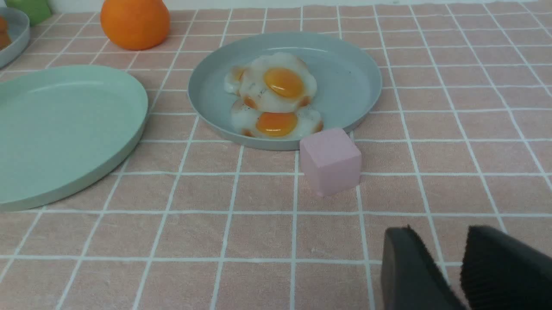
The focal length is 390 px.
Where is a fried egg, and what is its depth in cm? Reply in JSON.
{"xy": [257, 124], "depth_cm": 34.9}
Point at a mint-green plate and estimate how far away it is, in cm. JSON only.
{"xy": [73, 106], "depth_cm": 38.6}
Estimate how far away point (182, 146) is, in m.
0.34
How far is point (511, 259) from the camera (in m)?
0.09
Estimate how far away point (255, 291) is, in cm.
24.3
